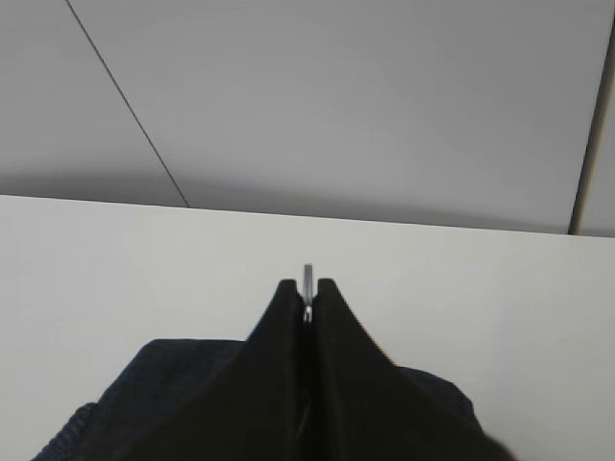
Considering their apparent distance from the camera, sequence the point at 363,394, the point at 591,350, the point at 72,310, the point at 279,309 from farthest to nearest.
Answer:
1. the point at 72,310
2. the point at 591,350
3. the point at 279,309
4. the point at 363,394

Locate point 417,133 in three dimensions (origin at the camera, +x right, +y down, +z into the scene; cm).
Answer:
(9.8, -7.3, 43.1)

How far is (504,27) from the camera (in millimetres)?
334

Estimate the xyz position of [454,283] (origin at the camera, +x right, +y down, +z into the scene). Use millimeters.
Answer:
(121, 59, 398)

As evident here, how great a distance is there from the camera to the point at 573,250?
1.297 feet

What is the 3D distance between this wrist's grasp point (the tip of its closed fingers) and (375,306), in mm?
290

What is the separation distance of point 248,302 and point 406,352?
0.152m

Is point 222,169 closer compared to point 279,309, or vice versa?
point 279,309

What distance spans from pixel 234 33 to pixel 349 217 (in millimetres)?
247

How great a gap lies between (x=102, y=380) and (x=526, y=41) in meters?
0.431

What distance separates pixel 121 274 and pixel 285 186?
200mm

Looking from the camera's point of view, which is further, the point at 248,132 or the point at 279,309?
the point at 248,132

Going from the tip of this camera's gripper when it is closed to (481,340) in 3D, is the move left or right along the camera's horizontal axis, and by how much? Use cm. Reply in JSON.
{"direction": "right", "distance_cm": 13.1}

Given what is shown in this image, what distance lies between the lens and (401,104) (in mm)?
410

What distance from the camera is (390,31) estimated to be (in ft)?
1.180

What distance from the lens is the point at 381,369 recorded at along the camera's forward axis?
80 mm

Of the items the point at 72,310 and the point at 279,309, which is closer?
the point at 279,309

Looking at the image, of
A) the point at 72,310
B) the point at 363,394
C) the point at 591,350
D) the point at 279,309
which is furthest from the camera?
the point at 72,310

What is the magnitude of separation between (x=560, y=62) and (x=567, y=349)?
0.204 m

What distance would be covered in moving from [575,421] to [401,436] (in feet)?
0.997

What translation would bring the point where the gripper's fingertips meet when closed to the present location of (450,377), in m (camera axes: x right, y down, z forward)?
(0.103, 0.094, 0.222)

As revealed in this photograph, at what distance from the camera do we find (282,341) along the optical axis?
0.089m

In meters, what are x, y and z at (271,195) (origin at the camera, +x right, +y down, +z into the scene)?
(-0.046, -0.022, 0.564)

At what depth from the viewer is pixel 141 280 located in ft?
1.588

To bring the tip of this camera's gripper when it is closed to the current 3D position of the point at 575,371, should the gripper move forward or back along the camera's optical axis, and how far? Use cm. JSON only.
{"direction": "forward", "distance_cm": 20.2}

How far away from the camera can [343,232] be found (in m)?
0.470

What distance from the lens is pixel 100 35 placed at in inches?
17.32
